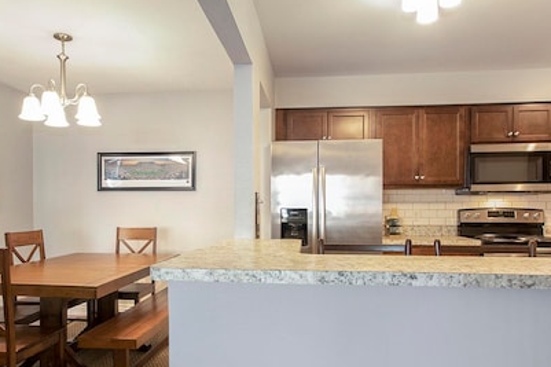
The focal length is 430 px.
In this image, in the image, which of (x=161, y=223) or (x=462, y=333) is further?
(x=161, y=223)

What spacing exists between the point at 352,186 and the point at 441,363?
2.49 metres

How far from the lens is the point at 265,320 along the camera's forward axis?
47.8 inches

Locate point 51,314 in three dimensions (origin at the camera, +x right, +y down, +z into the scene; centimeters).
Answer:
(-134, 78, 247)

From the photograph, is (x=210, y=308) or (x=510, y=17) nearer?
(x=210, y=308)

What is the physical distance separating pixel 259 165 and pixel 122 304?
2.81m

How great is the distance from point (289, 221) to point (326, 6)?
1.67 m

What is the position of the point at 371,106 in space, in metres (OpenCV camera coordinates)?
(0.91, -0.72, 4.26)

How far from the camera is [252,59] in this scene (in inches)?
99.6

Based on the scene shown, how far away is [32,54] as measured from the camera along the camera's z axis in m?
3.34

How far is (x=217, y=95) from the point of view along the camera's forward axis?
4.57 metres

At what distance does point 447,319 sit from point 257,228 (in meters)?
1.73

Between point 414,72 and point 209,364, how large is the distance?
3.72 meters

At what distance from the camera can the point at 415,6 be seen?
7.87 feet

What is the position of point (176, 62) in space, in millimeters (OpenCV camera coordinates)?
(-836, -1008, 3656)

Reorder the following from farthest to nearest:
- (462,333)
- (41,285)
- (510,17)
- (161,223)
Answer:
(161,223), (510,17), (41,285), (462,333)

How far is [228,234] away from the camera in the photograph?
4.49 meters

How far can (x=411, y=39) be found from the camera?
134 inches

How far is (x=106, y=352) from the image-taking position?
3.38 meters

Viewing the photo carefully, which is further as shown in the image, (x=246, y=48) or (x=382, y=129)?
(x=382, y=129)

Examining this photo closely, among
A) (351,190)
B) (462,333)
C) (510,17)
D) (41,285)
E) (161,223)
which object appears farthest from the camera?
(161,223)

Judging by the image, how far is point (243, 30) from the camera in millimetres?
2257

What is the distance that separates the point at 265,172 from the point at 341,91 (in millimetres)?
1104
